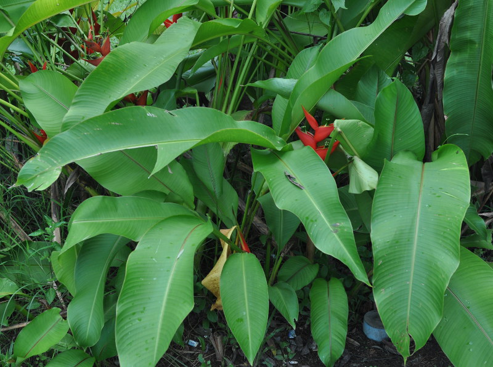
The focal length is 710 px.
- Depth estimate for the leaf midrib at <414, 247>, please. I need it in metres. A rough figure will do.
- Approximately 1.8 metres.
- is the green stem at <248, 201> closer than 3 metres to the camera
- Yes.
- Judge whether the brown dry leaf at <217, 270> lies more than 0.9 metres away from the camera.
- Yes.
- What's the camera depth reading for the orange-red flower cluster at <317, 136>? I need it in metres. A rough figure will do.
- Approximately 2.0 metres.
